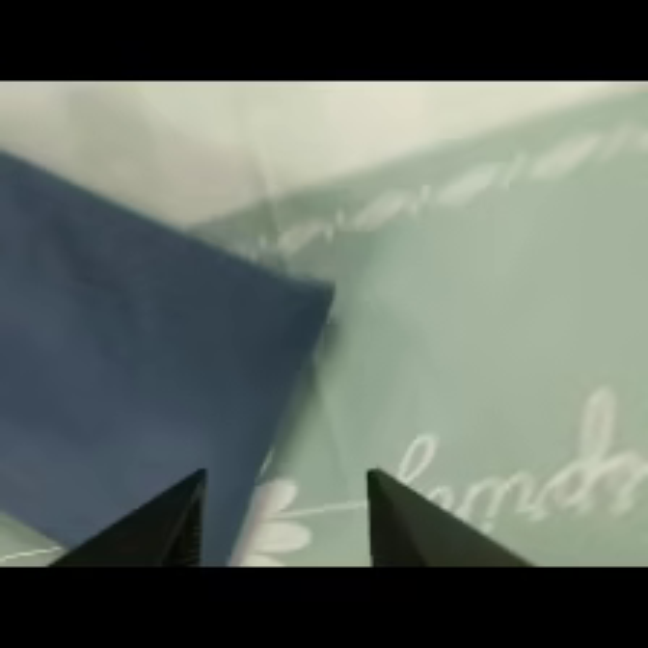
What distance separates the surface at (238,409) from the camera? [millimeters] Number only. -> 317
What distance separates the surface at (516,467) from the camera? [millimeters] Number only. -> 279
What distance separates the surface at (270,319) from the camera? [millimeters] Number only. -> 305
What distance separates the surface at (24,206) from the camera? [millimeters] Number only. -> 350
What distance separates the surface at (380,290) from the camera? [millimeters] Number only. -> 292
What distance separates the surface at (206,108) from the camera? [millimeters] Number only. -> 318
